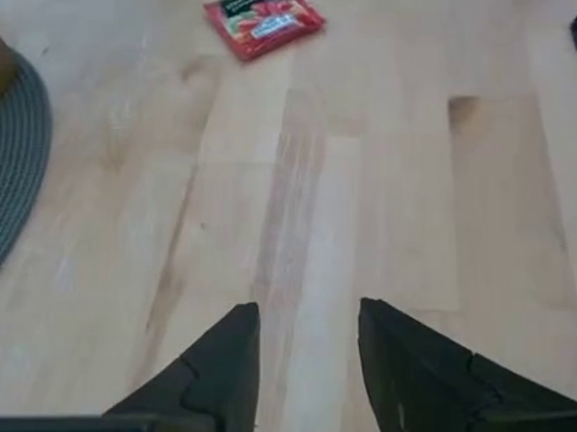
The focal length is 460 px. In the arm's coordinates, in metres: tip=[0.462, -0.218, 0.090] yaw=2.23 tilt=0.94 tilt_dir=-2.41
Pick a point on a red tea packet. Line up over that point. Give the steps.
Red tea packet: pixel (263, 17)
Spot straight below the gripper: (312, 406)
Error right in the image ≈ -0.020 m
Error up in the image ≈ 0.262 m
Image right, in the arm's axes = (cos(yaw), sin(yaw)) = (cos(2.23), sin(2.23)) = (-0.612, 0.790)
Image up, in the arm's axes = (-sin(yaw), cos(yaw)) = (-0.790, -0.612)
Move = error right · image right + error up · image up = -0.020 · (-0.612, 0.790) + 0.262 · (-0.790, -0.612) = (-0.195, -0.176) m
Target = tip + move = (0.462, -0.218) + (-0.195, -0.176) = (0.267, -0.394) m
Length of the move = √((-0.195)² + (-0.176)²) = 0.263 m
Lined up already (within 0.02 m)? 0.263 ≥ 0.02, so no
